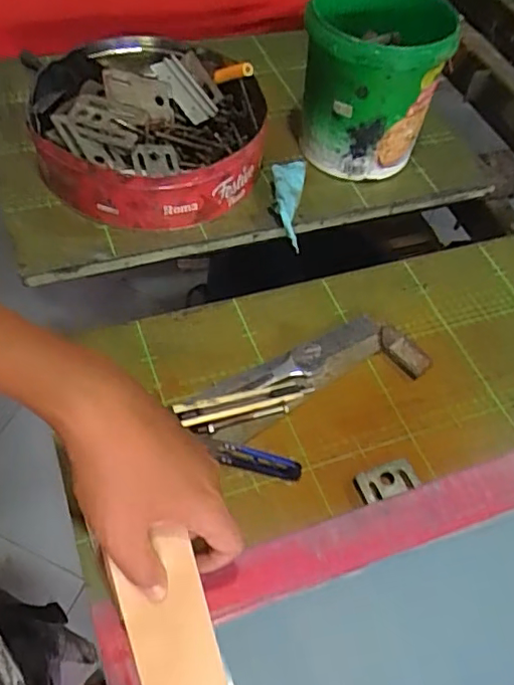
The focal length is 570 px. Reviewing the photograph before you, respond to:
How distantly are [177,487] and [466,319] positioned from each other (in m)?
0.420

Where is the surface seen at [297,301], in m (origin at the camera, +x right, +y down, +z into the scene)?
(0.042, -0.042, 0.597)

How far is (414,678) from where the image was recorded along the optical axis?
1.226 feet

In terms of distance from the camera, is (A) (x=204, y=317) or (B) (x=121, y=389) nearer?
(B) (x=121, y=389)

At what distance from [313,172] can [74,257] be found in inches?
12.41

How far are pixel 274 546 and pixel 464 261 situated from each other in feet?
1.349

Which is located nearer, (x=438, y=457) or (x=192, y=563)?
(x=192, y=563)

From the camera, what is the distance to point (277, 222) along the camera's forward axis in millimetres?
665

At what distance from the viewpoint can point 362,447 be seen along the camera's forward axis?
0.509 meters

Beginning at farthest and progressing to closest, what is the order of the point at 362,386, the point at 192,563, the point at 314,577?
the point at 362,386, the point at 314,577, the point at 192,563

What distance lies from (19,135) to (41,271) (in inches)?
8.45

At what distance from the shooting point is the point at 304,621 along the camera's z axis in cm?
38.9

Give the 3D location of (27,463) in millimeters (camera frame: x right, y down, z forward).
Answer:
(-561, 296, 1382)

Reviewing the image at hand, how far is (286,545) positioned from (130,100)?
20.77 inches

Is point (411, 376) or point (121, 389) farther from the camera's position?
point (411, 376)

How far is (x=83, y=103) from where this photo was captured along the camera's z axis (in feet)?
2.109

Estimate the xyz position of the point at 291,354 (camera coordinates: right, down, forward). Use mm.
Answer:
(33, 13, 557)

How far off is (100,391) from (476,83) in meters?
0.765

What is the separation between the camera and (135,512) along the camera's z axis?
297 millimetres

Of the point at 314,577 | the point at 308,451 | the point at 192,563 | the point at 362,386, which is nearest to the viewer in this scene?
the point at 192,563

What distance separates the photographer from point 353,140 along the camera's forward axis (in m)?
0.676

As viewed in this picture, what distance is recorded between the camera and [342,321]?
1.931 feet

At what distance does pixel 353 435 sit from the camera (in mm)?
515
